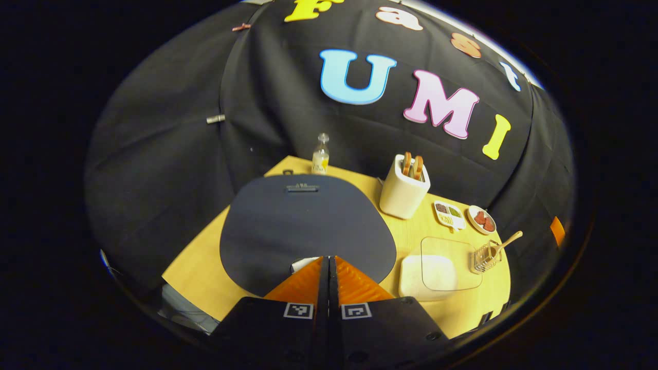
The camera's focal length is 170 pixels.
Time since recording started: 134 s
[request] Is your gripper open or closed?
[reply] Closed or nearly closed
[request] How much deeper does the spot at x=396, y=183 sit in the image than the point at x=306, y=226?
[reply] 0.274 meters.
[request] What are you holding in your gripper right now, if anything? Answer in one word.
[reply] Unclear
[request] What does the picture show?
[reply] A wide-angle view past a gripper with orange fingers shows a wooden table with a dark rounded panel, a bottle, a white container and other kitchen-like items, in front of a black curtain with colourful letters.
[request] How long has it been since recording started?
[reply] It has been 134 seconds since recording started.
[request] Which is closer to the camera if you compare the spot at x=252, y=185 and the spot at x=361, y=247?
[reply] The spot at x=361, y=247.
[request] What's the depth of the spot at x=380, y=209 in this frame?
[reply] 0.551 meters.
